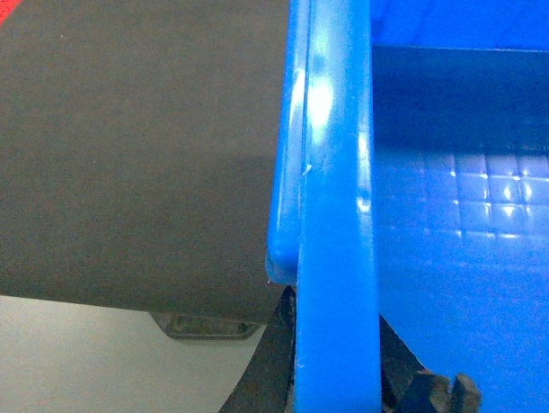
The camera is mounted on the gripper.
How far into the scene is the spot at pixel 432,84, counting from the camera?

about 26.1 centimetres

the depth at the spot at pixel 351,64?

about 8.2 centimetres

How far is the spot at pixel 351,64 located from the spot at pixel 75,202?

about 36.5 centimetres

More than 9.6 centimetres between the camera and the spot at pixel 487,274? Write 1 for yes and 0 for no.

1

